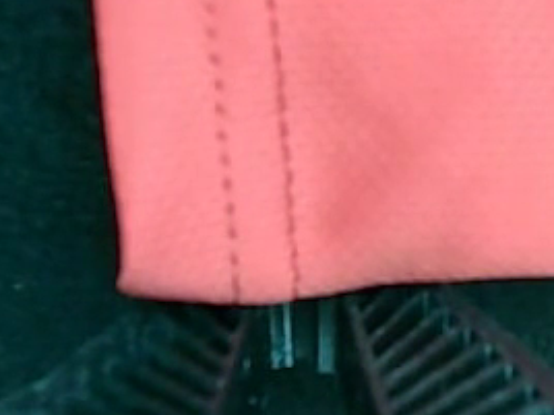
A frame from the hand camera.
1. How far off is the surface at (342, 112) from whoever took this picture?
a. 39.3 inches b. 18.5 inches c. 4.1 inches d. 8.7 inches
c
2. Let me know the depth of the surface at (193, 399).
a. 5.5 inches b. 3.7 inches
b
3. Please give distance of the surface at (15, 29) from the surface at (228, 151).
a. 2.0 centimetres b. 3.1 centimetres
b
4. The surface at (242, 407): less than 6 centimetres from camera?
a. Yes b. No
b
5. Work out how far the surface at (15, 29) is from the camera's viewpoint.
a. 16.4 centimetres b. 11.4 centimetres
b
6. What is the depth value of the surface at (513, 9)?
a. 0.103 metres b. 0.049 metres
a
